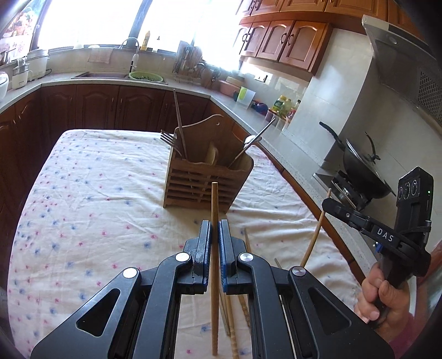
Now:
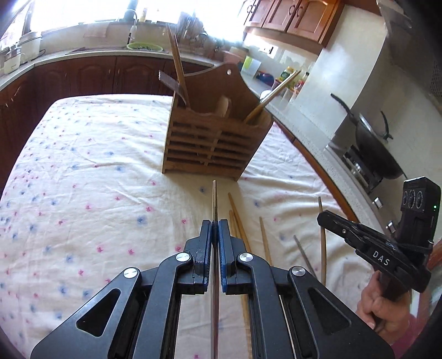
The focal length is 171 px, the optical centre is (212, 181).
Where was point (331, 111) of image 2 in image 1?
[321, 138]
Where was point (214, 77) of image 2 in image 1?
[205, 128]
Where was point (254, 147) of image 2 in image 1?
[239, 186]
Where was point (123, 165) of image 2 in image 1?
[131, 199]
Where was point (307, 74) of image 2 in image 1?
[299, 101]
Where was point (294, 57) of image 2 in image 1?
[288, 84]
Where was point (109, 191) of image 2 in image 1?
[120, 221]
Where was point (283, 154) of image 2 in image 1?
[270, 186]
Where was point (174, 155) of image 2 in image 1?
[173, 194]
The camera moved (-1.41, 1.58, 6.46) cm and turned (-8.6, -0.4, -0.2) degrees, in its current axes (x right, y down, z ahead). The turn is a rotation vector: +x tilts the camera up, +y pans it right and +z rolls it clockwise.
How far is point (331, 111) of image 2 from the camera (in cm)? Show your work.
Match in image 1: (321, 138)
Lens distortion: too large to triangulate
Estimated depth ~ 67.3 cm
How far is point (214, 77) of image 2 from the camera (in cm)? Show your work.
Match in image 1: (205, 128)
Lens distortion: too large to triangulate
Estimated depth ~ 23.0 cm
